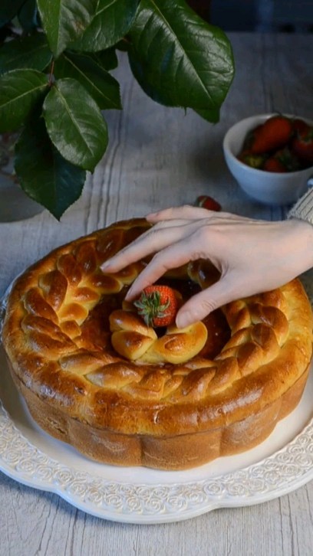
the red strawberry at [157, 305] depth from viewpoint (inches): 42
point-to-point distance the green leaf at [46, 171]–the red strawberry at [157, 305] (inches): 8
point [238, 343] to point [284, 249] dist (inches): 4
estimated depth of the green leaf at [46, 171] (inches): 47
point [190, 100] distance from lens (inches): 46
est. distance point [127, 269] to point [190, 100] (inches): 7
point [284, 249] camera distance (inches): 43
